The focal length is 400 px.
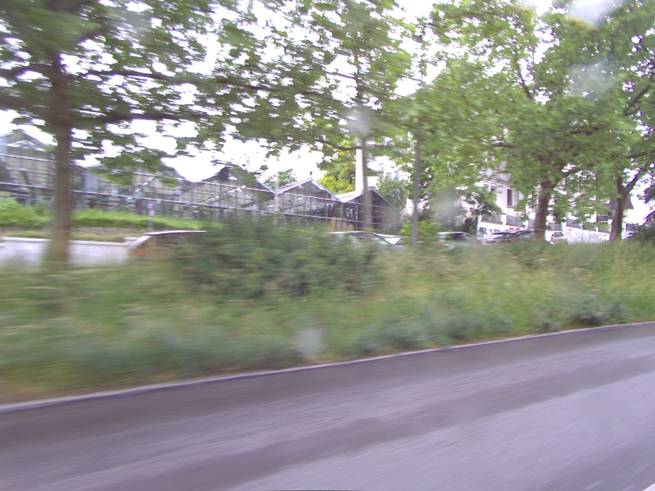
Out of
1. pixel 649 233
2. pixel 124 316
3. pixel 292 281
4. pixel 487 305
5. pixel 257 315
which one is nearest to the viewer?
pixel 124 316

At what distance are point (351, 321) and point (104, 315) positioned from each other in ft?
12.4

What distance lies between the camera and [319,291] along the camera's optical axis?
7514 millimetres

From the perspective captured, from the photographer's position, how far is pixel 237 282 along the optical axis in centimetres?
662

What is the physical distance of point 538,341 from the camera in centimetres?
804

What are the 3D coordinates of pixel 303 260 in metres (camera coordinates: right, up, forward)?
(-0.43, -0.25, 7.19)

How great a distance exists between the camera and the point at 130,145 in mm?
10452

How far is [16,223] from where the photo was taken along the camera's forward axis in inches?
772

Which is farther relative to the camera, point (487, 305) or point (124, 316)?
point (487, 305)

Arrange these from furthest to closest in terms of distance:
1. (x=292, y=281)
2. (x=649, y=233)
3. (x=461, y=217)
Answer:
(x=461, y=217) → (x=649, y=233) → (x=292, y=281)

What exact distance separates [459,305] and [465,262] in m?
2.52

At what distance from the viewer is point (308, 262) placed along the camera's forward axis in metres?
7.14

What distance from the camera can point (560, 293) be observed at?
903 cm

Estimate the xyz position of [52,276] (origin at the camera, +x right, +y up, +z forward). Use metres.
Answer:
(-4.64, -0.50, 6.67)

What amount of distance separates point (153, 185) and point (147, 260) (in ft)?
81.8

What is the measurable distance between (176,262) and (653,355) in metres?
8.08

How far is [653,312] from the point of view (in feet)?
35.6

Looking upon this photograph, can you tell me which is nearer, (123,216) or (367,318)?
(367,318)

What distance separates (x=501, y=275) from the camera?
414 inches

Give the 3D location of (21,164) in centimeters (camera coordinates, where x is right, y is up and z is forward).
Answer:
(-2008, 512, 2599)

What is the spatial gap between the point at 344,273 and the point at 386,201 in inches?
1154

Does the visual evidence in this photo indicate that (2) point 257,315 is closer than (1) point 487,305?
Yes

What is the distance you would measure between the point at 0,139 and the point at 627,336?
27.4 metres
